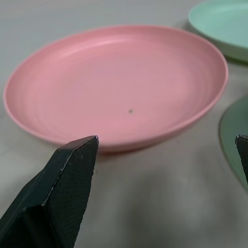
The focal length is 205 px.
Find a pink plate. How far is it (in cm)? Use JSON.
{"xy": [112, 88], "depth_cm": 20.3}
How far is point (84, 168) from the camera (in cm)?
8.5
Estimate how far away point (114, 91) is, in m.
0.20
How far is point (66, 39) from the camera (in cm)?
23.2
